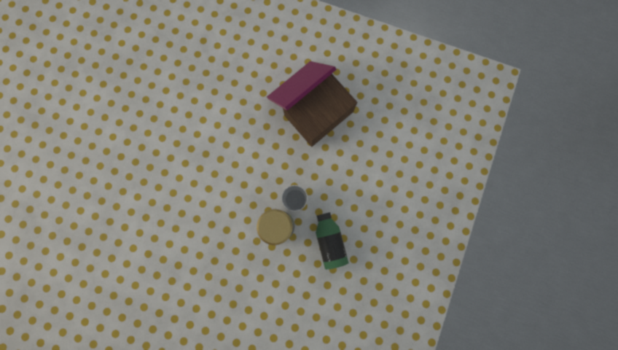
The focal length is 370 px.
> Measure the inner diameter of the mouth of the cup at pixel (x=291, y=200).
approx. 5.0 cm
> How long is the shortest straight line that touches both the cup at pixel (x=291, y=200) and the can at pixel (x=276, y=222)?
approx. 0.7 cm
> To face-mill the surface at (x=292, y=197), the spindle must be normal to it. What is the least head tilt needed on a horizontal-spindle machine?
approx. 90 deg
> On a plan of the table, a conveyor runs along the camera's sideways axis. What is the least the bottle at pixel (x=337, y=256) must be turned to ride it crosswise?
approx. 16 deg
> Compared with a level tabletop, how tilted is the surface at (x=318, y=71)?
approx. 54 deg
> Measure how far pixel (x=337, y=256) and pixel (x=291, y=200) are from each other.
approx. 15.5 cm
